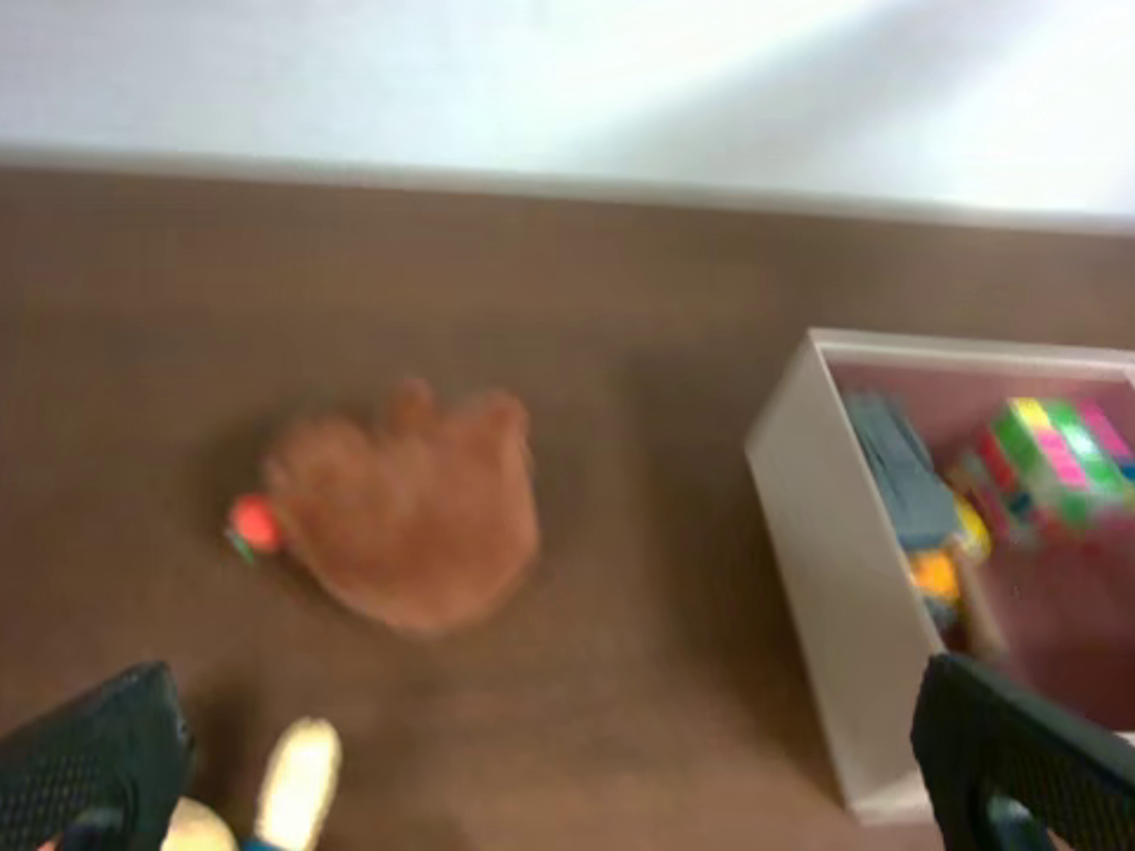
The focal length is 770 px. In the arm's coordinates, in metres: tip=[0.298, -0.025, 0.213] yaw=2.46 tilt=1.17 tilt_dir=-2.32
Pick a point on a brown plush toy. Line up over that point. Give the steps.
Brown plush toy: at (396, 507)
Where the gripper would land: below the image
Error right in the image: about -0.038 m
Error up in the image: about 0.133 m
Image right, in the arm's axes = (cos(yaw), sin(yaw)) = (cos(2.46), sin(2.46)) = (-0.777, 0.630)
Image up, in the arm's axes = (-sin(yaw), cos(yaw)) = (-0.630, -0.777)
Move = error right * image right + error up * image up = -0.038 * (-0.777, 0.630) + 0.133 * (-0.630, -0.777) = (-0.054, -0.127) m
Target = tip + move = (0.298, -0.025) + (-0.054, -0.127) = (0.244, -0.152) m
Distance to move = sqrt((-0.054)^2 + (-0.127)^2) = 0.138 m
Lined up before moving (within 0.02 m)? 0.138 >= 0.02, so no
